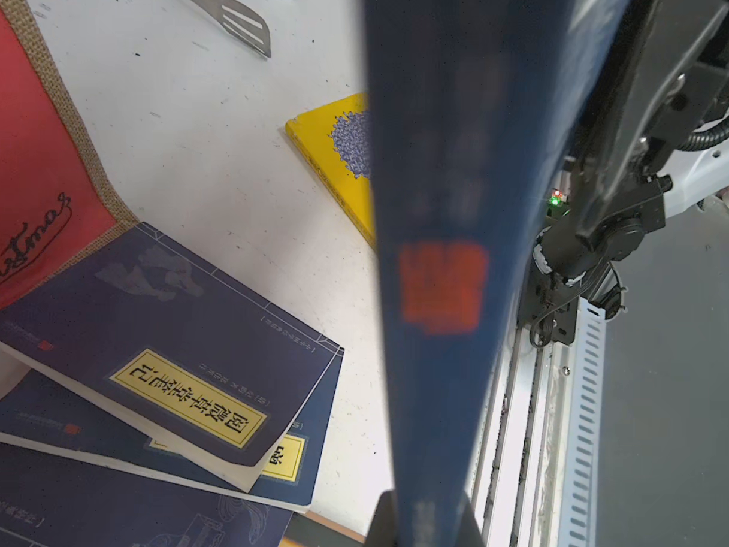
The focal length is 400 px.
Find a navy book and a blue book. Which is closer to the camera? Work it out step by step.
Navy book: at (42, 419), depth ≈ 24.2 cm
Blue book: at (142, 329), depth ≈ 28.7 cm
Depths: 24.2 < 28.7
Closer: navy book
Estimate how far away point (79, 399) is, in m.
0.25
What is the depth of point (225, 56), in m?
0.43
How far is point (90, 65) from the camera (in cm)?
36.1
